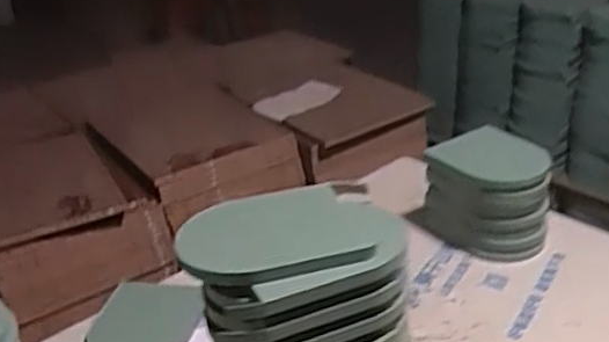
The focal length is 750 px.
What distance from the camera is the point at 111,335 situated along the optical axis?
1022 millimetres

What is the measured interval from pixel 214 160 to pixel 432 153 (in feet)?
1.806

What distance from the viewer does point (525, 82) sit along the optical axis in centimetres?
180.9

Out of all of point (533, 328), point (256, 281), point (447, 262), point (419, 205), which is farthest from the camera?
point (419, 205)

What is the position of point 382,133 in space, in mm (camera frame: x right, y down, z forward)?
(178, -84, 1707)

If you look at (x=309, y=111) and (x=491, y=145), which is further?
(x=309, y=111)

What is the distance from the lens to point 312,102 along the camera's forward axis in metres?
1.785

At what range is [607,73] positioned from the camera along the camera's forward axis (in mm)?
1691

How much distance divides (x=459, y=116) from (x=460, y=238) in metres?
0.957

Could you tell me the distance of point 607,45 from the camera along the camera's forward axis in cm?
166.6

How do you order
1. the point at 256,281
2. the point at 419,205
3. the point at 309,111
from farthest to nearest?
1. the point at 309,111
2. the point at 419,205
3. the point at 256,281

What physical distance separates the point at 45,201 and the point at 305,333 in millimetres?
1135

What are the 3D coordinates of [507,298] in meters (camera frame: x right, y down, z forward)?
(0.292, 0.183, 1.070)

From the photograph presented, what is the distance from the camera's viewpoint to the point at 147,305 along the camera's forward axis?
41.54 inches

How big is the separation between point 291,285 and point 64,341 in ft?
1.613

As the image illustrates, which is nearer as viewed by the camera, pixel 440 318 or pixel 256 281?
pixel 256 281

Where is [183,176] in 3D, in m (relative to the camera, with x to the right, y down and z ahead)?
(-0.248, 0.012, 1.559)

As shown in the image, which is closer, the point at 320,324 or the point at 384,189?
the point at 320,324

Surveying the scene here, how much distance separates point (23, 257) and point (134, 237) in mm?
206

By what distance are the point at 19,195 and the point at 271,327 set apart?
3.935ft

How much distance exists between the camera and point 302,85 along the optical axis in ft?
5.845

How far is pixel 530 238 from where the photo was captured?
1.131m

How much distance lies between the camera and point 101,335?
103.4 cm
